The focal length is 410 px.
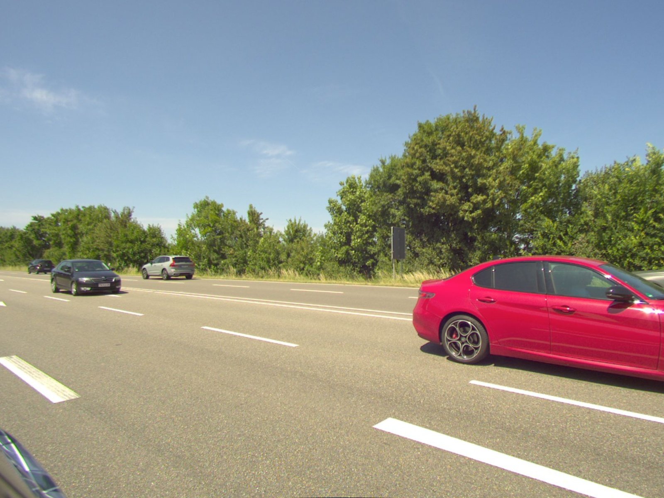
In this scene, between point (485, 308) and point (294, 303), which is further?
point (294, 303)

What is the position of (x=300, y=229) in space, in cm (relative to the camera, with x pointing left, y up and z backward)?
(255, 154, -3420)

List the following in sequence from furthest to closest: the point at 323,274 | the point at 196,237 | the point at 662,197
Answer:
the point at 196,237 → the point at 323,274 → the point at 662,197

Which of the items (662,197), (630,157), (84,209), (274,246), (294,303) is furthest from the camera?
(84,209)

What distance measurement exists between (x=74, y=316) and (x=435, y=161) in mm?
17135

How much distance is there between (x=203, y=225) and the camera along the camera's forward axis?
3700cm

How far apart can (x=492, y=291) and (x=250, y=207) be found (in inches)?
1377

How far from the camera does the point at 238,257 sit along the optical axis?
33.7m

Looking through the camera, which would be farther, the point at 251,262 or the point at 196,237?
the point at 196,237

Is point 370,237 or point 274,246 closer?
point 370,237

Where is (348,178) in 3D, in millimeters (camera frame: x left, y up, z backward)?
(-1128, 4683, -28073)

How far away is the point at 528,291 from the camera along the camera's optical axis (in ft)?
19.5

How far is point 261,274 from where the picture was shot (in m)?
31.7

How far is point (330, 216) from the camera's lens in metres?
28.4

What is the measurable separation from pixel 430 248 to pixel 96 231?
4523 cm

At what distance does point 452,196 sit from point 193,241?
83.6ft

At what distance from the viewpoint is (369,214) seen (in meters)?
27.1

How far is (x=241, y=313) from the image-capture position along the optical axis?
1091 centimetres

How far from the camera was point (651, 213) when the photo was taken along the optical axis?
16595mm

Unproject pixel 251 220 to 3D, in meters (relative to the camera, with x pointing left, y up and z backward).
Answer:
(6.86, 2.37, -35.83)

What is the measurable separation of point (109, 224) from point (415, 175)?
1597 inches

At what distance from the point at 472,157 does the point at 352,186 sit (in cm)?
974

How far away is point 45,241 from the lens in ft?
216
